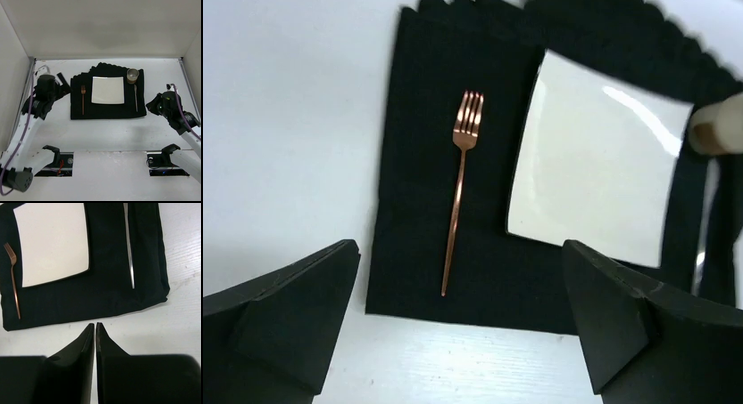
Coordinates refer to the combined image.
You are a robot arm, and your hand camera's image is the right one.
What is the distance between the camera and pixel column 275, row 349 in cm?
Answer:
roughly 8.6 centimetres
Please verify whether the lens is less than 20 centimetres from the fork seen at column 458, row 201. Write 1 for yes and 0 for no.
Answer:
0
Is pixel column 278, row 357 or pixel column 341, row 16 the nearer one?
Answer:
pixel column 278, row 357
